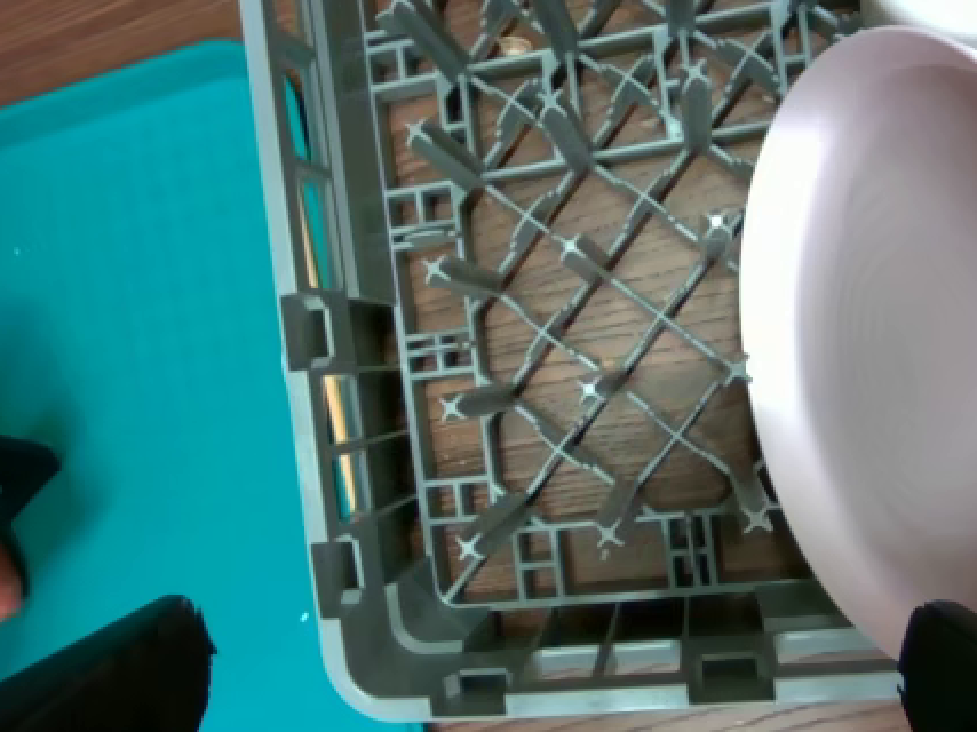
**Quick one: fingertip distance to the pale pink bowl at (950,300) (centimetres)? A rough figure will do.**
18 cm

